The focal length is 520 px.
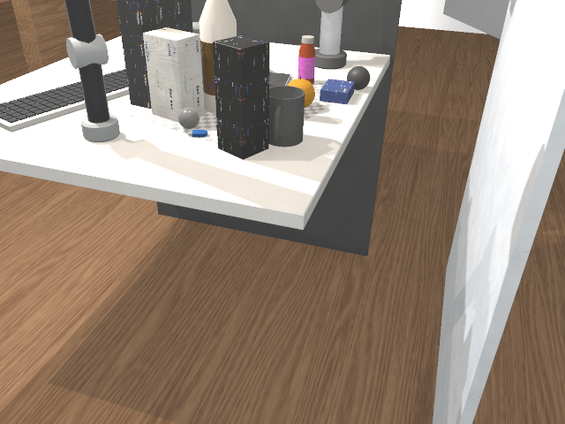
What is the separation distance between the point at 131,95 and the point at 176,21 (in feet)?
0.626

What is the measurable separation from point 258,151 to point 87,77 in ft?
1.101

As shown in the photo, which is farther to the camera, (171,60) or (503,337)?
(503,337)

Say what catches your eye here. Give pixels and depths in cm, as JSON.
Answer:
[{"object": "box", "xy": [174, 71], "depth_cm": 103.6}, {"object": "mug", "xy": [286, 116], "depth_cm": 97.1}, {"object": "ball", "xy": [188, 117], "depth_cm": 103.8}, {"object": "keyboard", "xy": [56, 102], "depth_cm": 113.0}]

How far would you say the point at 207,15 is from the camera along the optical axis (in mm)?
1044

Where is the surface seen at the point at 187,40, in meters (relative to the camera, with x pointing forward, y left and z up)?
(1.019, 0.185, 0.334)

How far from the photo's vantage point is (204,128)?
107.1 cm

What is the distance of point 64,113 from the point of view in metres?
1.116

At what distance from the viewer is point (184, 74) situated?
1.043 meters

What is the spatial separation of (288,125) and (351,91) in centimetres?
32.5

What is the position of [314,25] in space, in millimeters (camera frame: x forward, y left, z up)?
(1600, -98, 571)

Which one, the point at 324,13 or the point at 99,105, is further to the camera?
the point at 324,13

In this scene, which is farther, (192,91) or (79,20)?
(192,91)

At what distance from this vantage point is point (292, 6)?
5.224ft

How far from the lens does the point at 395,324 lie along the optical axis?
1.664 metres

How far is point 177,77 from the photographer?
40.85 inches

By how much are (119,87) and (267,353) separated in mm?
851

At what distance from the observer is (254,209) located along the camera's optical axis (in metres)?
0.823
